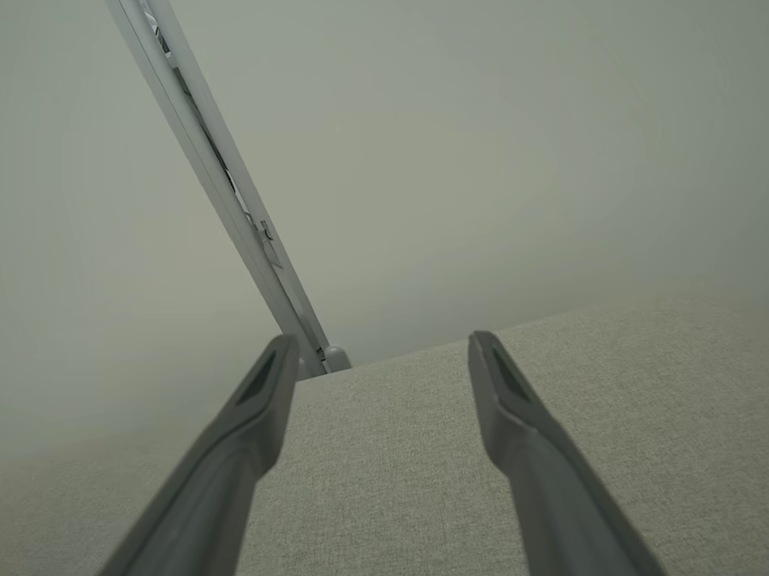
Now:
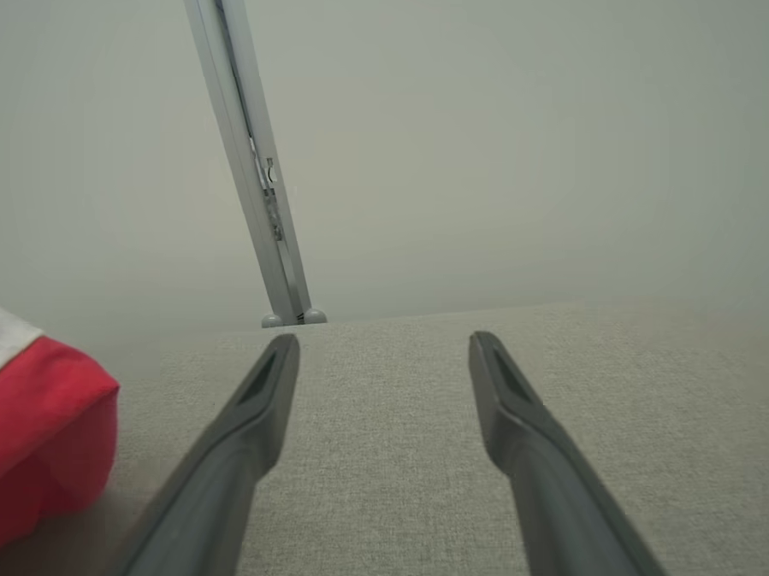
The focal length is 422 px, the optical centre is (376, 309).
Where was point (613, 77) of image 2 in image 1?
[572, 79]
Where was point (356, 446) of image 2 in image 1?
[364, 510]
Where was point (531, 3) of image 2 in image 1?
[475, 29]
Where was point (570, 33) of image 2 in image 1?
[520, 48]
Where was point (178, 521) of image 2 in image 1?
on the gripper
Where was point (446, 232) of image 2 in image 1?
[440, 254]
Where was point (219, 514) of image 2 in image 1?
on the gripper
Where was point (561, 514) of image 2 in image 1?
on the gripper
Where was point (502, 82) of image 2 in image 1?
[464, 107]
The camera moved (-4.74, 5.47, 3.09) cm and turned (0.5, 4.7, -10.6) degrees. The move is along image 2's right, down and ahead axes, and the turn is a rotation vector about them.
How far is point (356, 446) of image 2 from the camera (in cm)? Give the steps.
In image 1: (364, 510)
Lens distortion: small
Without the rotation = (364, 510) rotated by (-0.5, -4.7, 10.6) degrees = (292, 507)
Parallax in x = 292 − 356 = -64 px
Pixels from centre = 292 − 376 = -84 px
Depth = (focal length × move right − pixels from centre × move ahead) / parallax = (422 × (-4.74) − (-84) × 3.09) / (-64) = (-2000.28 − (-259.56)) / (-64) = -1740.72 / (-64) = 27.2 cm
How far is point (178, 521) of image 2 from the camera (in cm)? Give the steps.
In image 1: it moves with the camera, so can't triangulate
Estimated depth ≈ 6.0 cm
